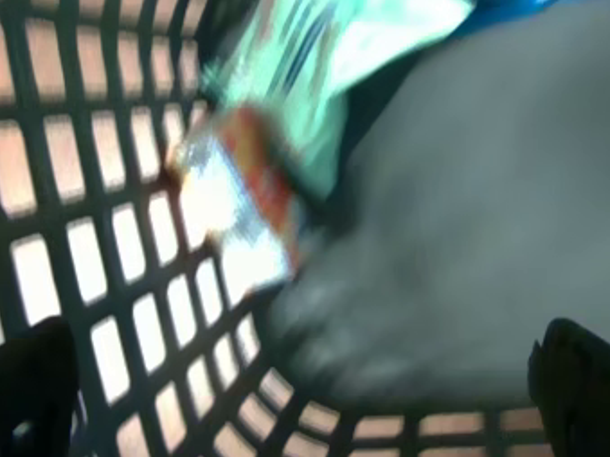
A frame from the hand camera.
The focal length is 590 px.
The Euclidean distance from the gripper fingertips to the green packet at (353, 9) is 148 millimeters.
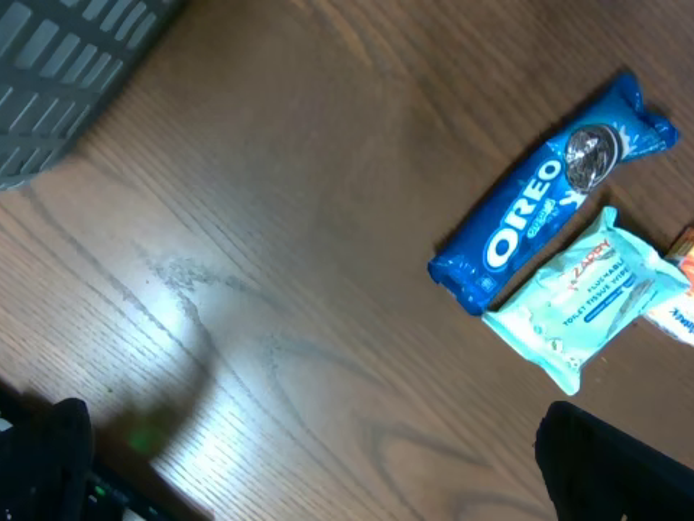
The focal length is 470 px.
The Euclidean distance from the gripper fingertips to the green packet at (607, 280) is 308 millimeters.
